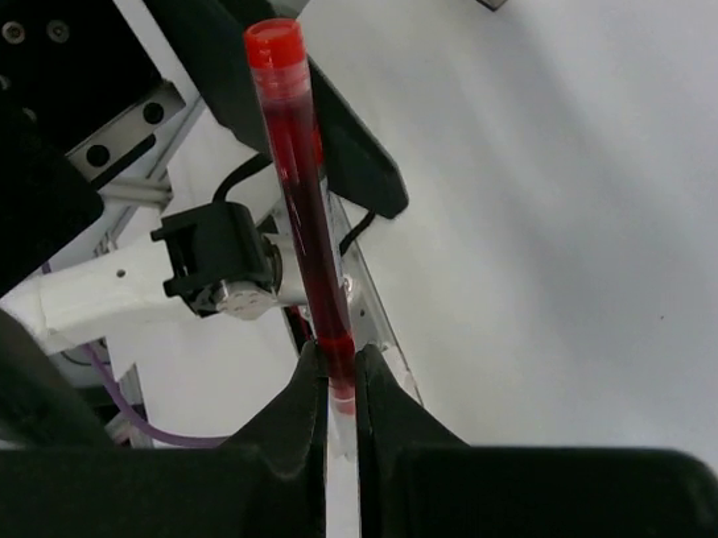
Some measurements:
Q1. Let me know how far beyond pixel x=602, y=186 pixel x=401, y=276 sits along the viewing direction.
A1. Around 4.5 inches, I think.

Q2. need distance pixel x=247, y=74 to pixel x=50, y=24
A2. I'd say 2.1 inches.

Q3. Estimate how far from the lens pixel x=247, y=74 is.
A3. 4.4 inches, roughly.

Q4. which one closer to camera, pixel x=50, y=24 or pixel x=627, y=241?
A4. Pixel x=50, y=24.

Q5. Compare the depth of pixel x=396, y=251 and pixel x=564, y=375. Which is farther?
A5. Probably pixel x=396, y=251.

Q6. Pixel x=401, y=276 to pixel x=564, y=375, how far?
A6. Roughly 6.2 inches in a straight line.

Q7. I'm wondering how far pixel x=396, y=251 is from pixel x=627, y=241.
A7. About 7.4 inches.

